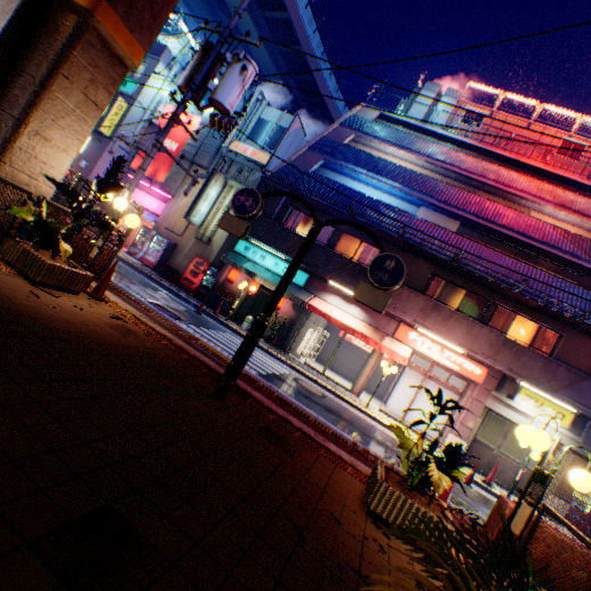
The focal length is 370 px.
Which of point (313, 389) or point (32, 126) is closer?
point (32, 126)

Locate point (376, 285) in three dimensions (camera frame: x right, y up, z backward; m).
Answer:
(1.19, 0.15, -5.41)

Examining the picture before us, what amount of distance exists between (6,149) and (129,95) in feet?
67.8

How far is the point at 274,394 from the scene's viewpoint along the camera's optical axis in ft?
28.5

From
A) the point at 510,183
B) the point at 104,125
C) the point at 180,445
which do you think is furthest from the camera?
the point at 104,125

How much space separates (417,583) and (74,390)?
329 cm

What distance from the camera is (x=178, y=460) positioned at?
11.0 ft

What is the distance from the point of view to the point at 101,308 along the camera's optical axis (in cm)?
680

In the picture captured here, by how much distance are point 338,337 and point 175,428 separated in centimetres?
2023

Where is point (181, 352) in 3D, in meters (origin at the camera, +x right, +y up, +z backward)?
(-2.16, -1.08, -6.86)

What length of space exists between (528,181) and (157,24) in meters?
20.5

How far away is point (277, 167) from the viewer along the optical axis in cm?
1934

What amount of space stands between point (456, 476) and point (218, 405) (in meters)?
3.27

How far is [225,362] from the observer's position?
9029mm

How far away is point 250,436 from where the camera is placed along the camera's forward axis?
4890 mm

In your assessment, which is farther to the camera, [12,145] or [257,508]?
[12,145]

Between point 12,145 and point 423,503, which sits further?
point 12,145

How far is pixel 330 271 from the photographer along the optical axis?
17.1 meters

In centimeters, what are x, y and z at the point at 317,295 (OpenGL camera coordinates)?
(106, -1, -1814)

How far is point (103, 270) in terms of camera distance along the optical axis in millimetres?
8790

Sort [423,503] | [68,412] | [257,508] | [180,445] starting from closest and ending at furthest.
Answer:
[68,412] < [257,508] < [180,445] < [423,503]

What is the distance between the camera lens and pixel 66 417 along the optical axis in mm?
3030

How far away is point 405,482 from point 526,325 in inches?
567
